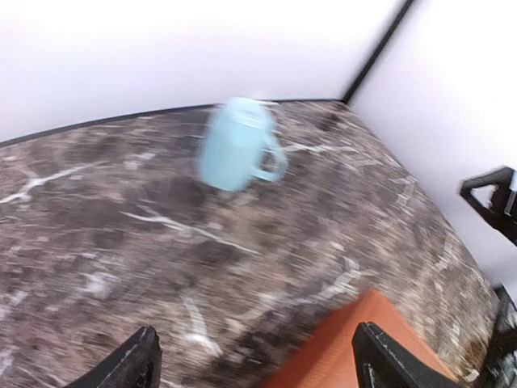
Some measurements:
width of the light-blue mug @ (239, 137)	10 centimetres
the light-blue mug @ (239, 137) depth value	32 centimetres
